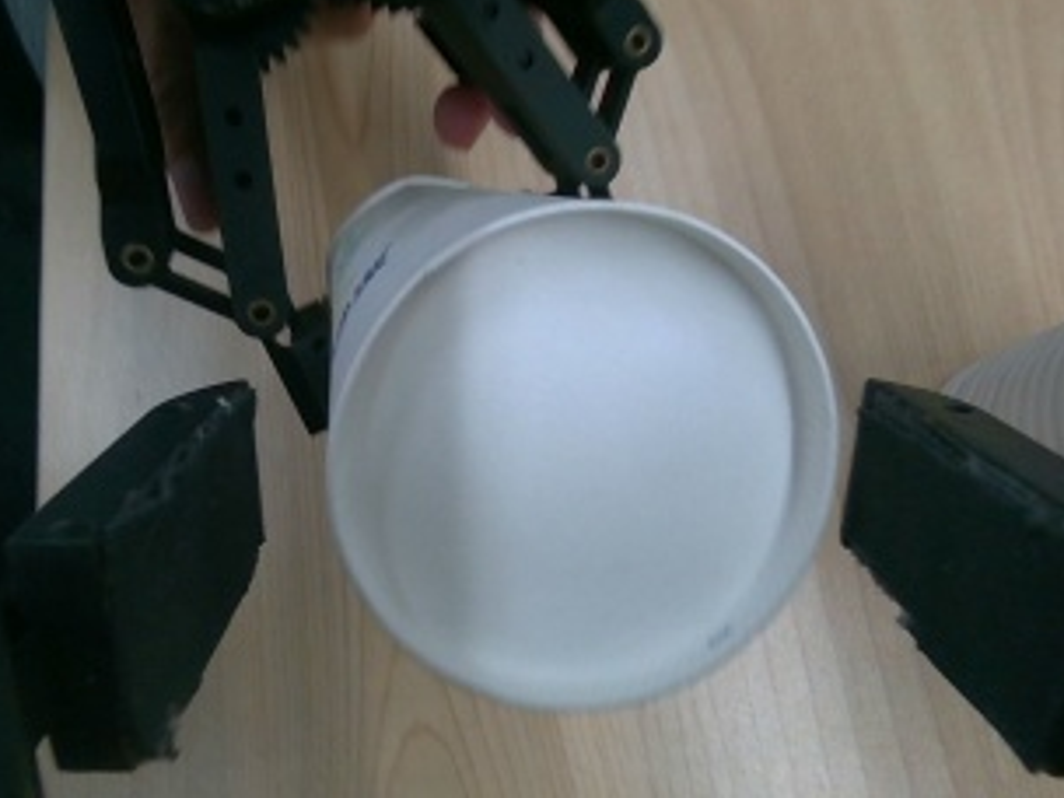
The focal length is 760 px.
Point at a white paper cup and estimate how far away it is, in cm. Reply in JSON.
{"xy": [582, 442], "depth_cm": 9.6}
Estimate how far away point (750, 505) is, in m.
0.10
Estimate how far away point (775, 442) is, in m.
0.10
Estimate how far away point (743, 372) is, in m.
0.10
